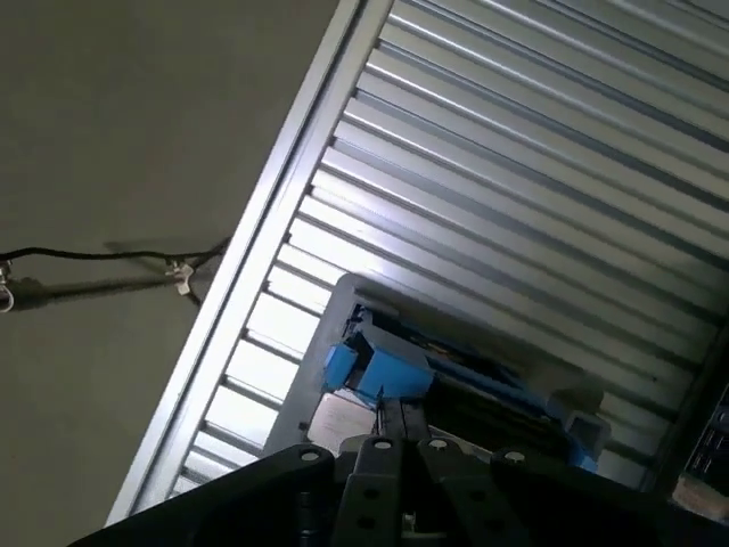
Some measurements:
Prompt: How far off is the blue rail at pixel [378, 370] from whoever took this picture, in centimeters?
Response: ~18.3 centimeters

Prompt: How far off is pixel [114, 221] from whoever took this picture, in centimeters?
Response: ~107.5 centimeters

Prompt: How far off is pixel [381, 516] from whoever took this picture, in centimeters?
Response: ~8.9 centimeters

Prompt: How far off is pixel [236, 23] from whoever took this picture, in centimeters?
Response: ~104.3 centimeters

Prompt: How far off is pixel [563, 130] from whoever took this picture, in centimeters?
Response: ~33.0 centimeters

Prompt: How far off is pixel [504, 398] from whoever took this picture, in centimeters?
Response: ~21.6 centimeters

